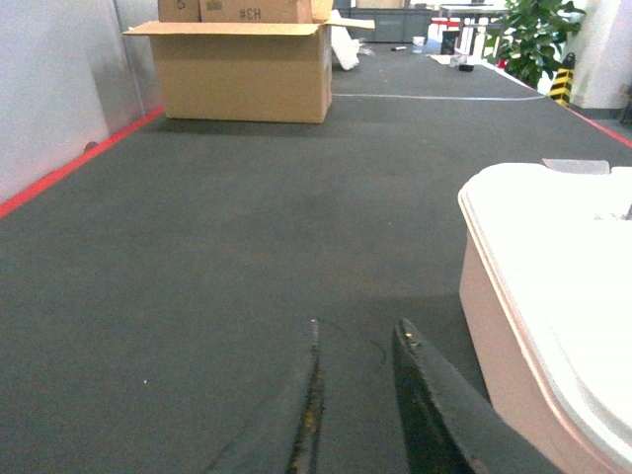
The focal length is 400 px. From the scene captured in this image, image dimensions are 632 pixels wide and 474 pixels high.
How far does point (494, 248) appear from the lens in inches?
12.04

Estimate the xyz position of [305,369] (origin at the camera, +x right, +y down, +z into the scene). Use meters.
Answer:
(-0.004, 0.026, 0.083)

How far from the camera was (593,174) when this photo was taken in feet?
1.280

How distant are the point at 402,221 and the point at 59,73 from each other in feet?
2.650

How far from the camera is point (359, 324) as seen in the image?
1.481ft

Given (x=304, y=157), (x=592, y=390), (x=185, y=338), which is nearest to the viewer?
(x=592, y=390)

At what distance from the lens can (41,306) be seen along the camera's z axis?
18.89 inches

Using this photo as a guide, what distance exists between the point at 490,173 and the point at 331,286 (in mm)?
232

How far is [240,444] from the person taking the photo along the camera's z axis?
0.209 feet

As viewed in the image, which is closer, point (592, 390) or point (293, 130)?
point (592, 390)

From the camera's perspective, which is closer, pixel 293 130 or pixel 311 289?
pixel 311 289

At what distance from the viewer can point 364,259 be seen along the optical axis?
1.851 feet

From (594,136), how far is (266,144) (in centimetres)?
85.8

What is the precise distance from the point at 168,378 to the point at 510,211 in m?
0.354

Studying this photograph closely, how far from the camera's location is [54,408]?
36.4 centimetres

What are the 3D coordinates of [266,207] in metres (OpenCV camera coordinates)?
(-0.102, -0.068, 0.699)

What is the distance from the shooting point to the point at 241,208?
27.37 inches

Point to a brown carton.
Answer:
(242, 64)
